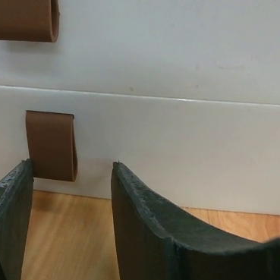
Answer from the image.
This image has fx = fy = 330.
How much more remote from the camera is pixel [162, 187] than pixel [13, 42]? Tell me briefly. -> Looks like 0.062m.
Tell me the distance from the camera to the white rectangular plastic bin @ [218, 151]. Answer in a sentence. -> I'd say 0.144m.
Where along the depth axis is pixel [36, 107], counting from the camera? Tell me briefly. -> Maybe 0.127m.
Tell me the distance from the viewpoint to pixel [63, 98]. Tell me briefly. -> About 0.123m.
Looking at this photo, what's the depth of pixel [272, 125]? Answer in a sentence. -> It's about 0.132m away.
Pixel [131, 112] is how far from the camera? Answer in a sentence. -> Pixel [131, 112] sits about 0.127m away.
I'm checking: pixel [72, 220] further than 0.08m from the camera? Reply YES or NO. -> YES.
